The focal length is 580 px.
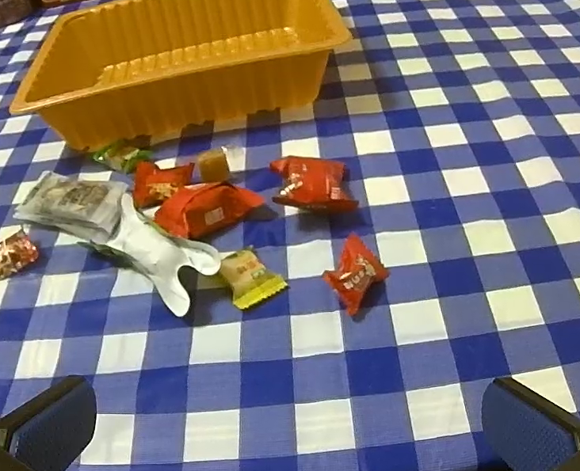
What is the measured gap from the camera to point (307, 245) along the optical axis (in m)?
0.37

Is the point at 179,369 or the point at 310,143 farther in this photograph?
the point at 310,143

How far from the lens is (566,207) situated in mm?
361

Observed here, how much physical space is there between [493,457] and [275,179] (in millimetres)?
245

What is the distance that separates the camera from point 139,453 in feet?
0.90

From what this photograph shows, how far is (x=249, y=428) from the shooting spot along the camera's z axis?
0.28 m

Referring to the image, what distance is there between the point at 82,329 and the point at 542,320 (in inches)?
10.39

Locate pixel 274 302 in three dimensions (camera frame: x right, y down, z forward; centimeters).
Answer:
(-0.9, 3.8, 33.5)

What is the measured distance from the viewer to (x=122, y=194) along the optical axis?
406 millimetres

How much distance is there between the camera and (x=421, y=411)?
0.895 feet

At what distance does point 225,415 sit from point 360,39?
41.4cm

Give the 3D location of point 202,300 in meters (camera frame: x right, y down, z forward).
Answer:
(-0.051, 0.038, 0.343)

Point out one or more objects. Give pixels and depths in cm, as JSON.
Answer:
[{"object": "tray", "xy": [211, 87], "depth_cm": 45.2}]

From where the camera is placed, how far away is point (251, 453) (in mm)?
268

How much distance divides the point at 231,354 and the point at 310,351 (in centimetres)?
4.3

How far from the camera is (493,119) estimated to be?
1.448ft

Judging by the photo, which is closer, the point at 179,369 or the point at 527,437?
the point at 527,437

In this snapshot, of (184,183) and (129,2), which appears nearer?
(184,183)
